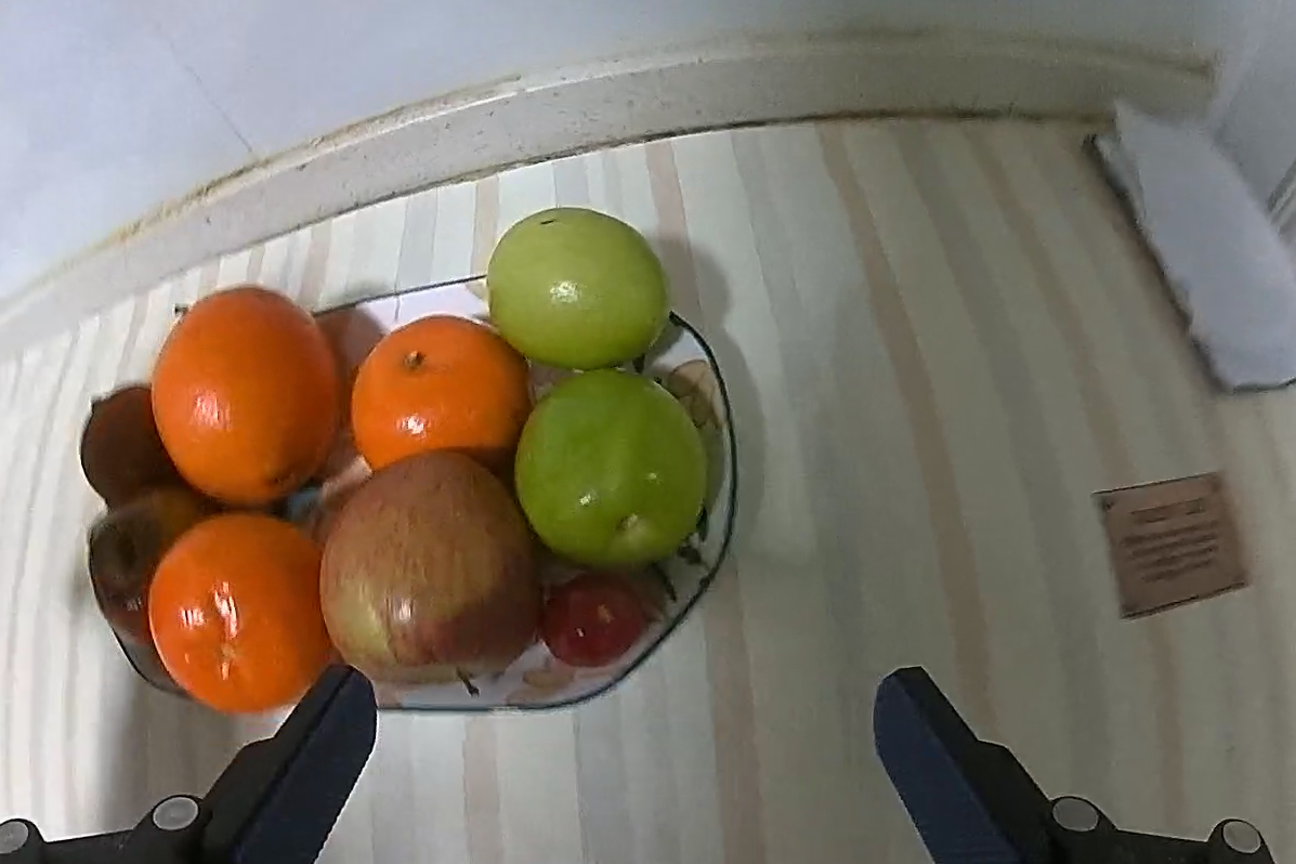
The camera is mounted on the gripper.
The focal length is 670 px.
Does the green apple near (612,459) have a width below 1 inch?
No
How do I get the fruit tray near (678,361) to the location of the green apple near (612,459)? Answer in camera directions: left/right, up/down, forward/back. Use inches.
left 0.8 / down 1.4 / back 1.8
